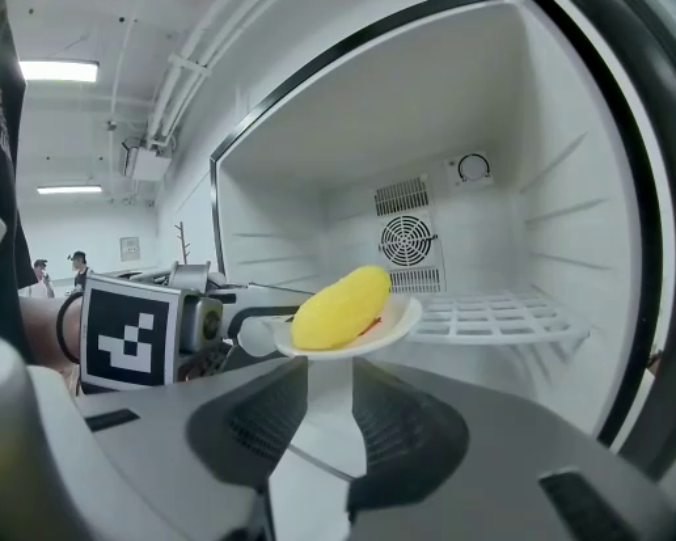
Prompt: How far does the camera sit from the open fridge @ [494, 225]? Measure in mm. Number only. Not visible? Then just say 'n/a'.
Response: 237

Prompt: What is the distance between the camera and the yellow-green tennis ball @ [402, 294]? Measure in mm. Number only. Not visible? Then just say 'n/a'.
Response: n/a

